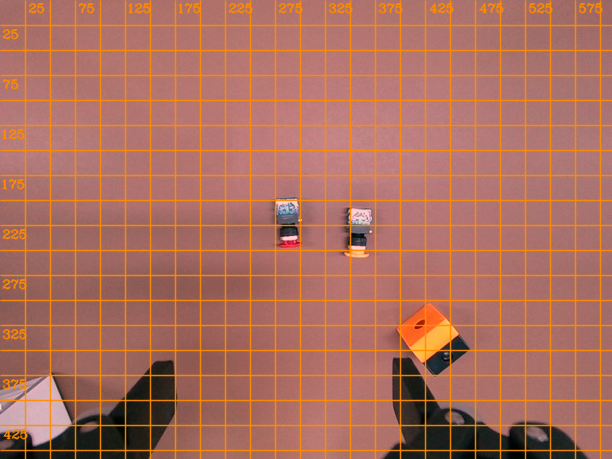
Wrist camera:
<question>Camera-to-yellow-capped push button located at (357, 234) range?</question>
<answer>Maybe 58.6 centimeters.</answer>
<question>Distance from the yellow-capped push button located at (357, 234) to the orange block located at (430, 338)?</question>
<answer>Estimated: 19.2 centimeters.</answer>
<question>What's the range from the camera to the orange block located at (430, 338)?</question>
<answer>Estimated at 55.3 centimeters.</answer>
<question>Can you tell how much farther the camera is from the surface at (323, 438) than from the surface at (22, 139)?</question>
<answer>That's about 9.1 centimeters.</answer>
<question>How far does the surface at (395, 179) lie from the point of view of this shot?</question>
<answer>Around 59.0 centimeters.</answer>
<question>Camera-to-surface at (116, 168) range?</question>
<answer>57.6 centimeters.</answer>
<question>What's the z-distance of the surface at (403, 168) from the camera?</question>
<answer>Maybe 58.8 centimeters.</answer>
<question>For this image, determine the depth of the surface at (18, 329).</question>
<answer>60.6 centimeters or so.</answer>
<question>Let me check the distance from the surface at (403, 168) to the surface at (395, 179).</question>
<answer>About 2.0 centimeters, straight-line.</answer>
